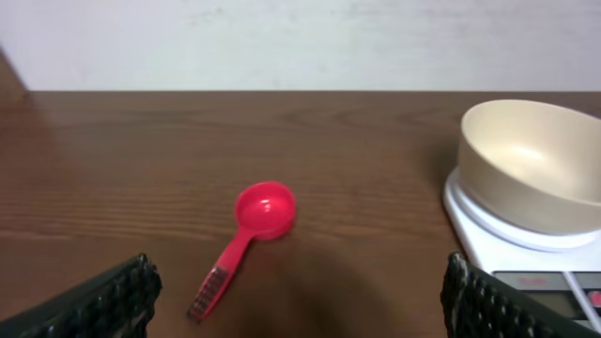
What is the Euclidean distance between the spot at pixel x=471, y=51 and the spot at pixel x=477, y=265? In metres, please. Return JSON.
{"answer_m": 0.420}
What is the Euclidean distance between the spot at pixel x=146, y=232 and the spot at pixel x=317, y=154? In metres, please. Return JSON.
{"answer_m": 0.238}
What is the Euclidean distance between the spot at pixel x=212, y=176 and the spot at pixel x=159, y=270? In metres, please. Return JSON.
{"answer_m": 0.139}
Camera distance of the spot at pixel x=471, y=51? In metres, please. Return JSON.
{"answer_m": 0.543}
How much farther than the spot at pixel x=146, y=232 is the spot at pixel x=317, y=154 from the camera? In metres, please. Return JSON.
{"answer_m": 0.108}
